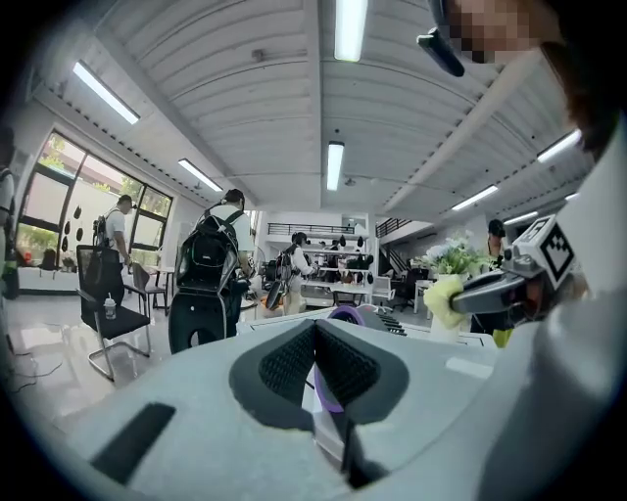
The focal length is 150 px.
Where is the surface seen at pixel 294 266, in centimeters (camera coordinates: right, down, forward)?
(-27.1, 28.3, 207.4)

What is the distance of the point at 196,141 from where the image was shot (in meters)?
1.694

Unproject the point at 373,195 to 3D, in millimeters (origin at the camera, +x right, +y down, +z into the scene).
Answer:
(1540, -1322, 3513)

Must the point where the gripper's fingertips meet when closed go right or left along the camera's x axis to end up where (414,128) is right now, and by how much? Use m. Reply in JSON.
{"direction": "right", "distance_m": 1.395}

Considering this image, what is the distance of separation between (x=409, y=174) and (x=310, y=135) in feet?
6.802

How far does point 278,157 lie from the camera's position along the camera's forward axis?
2388 mm

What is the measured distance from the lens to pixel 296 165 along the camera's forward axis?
8.629 ft

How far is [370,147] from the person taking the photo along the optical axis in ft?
6.603

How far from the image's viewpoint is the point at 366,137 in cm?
183.0

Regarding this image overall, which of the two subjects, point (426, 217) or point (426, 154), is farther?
point (426, 217)

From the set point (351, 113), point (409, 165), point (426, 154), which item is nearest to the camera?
point (351, 113)

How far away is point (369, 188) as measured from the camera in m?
3.230

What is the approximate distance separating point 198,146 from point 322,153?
6.889 ft

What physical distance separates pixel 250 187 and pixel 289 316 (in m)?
3.695

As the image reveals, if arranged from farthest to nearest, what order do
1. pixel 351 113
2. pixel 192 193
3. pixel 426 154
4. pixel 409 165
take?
pixel 192 193
pixel 409 165
pixel 426 154
pixel 351 113

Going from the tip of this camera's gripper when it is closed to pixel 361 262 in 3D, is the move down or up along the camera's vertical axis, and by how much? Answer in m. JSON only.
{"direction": "down", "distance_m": 0.329}

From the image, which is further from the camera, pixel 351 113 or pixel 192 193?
pixel 192 193

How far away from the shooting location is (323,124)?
5.569 ft

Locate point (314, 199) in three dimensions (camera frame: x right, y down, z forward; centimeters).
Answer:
(4.2, -132.5, 398.2)

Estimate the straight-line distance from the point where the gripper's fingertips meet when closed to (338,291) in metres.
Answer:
2.644

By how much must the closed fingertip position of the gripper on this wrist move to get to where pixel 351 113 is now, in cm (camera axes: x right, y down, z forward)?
(47.0, -175.3, 135.2)

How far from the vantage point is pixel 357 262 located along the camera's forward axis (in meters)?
3.448

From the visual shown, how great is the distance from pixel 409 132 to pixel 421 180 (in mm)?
1155

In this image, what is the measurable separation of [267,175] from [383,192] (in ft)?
8.938

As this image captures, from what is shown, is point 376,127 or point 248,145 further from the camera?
point 248,145

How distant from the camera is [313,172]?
2.725 metres

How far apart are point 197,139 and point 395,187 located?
13.148ft
